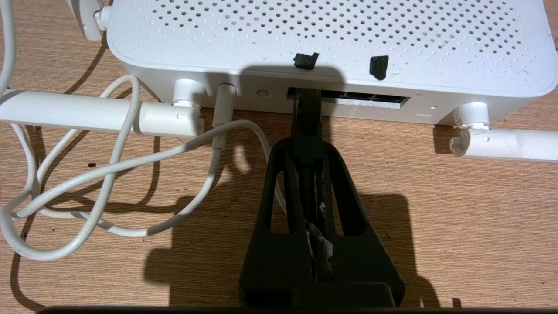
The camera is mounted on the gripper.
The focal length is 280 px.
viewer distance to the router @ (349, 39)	11.4 cm
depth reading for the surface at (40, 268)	12.1 cm
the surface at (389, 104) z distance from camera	13.0 cm
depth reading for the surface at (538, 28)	12.1 cm
